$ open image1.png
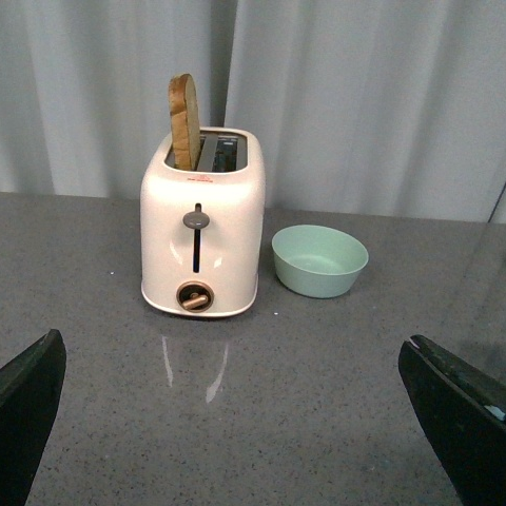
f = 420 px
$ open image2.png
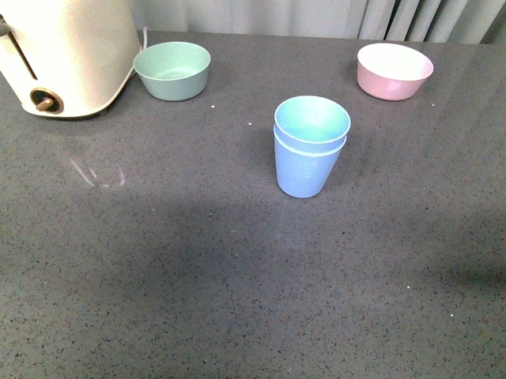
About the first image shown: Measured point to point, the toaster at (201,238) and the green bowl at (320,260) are 25 centimeters apart.
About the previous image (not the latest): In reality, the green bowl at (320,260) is 11 centimeters wide.
